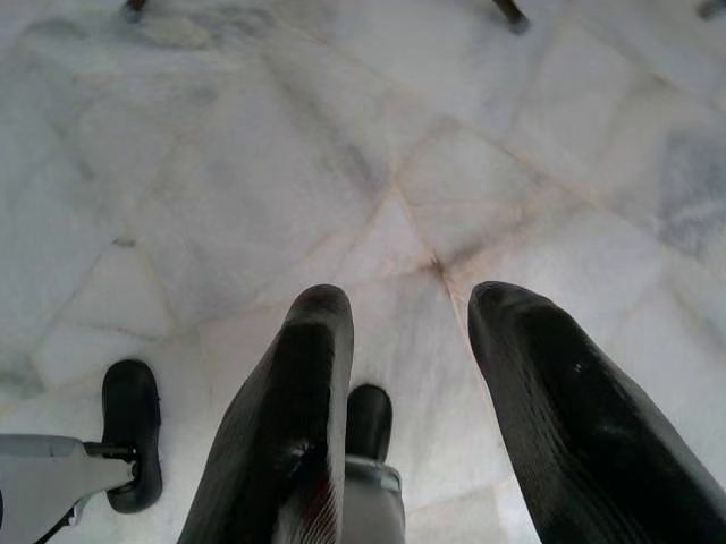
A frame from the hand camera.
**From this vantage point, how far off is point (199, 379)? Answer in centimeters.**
The z-distance from the camera to point (199, 379) is 64cm.

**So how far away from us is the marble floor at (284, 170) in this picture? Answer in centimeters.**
In camera coordinates, the marble floor at (284, 170) has a depth of 69cm.

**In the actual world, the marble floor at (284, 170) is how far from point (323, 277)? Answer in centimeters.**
Straight-line distance, the marble floor at (284, 170) to point (323, 277): 17cm.

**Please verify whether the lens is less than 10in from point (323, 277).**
No.

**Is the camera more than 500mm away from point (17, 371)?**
Yes.

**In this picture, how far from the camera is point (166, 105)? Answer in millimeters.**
Point (166, 105) appears at a camera distance of 707mm.

